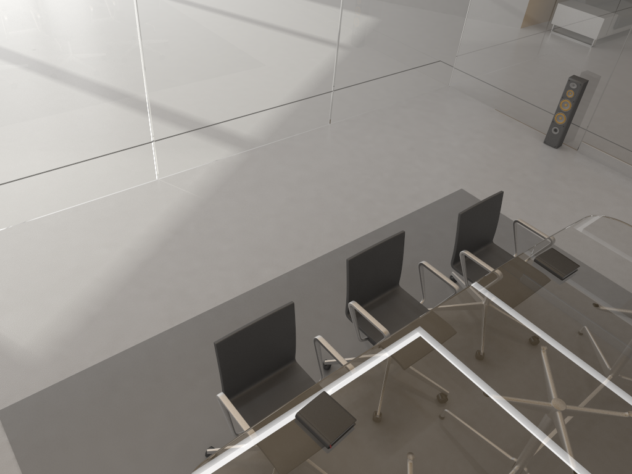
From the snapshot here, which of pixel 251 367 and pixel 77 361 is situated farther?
pixel 77 361

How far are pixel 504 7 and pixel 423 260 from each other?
10.4 ft

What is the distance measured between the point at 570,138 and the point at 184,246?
402cm

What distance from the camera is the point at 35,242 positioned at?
3.88m

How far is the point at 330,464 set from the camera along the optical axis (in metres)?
2.03

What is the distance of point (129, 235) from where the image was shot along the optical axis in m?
4.02

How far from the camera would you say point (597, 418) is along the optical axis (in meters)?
2.28

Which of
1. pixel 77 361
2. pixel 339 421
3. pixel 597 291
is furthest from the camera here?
pixel 77 361

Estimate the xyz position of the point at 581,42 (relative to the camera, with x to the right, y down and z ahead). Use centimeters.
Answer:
(249, -183, 514)

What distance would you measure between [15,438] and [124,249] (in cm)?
148

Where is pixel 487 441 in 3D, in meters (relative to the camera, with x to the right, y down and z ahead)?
(0.68, 0.80, 2.15)

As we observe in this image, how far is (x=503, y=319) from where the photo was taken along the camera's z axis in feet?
8.75

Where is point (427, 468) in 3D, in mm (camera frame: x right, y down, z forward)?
(417, 866, 2050)

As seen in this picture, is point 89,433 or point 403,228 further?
point 403,228

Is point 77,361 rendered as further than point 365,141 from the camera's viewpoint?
No

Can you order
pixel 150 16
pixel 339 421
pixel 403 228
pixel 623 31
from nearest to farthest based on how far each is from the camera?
pixel 339 421 < pixel 150 16 < pixel 403 228 < pixel 623 31

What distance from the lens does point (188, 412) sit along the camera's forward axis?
9.67 feet

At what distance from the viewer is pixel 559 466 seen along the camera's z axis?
6.88 ft

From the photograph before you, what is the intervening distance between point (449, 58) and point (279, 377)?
4.80 metres

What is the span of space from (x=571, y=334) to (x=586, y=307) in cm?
24

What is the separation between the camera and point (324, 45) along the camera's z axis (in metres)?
4.94

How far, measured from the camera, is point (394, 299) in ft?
10.3

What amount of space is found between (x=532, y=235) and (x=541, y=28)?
7.60 ft
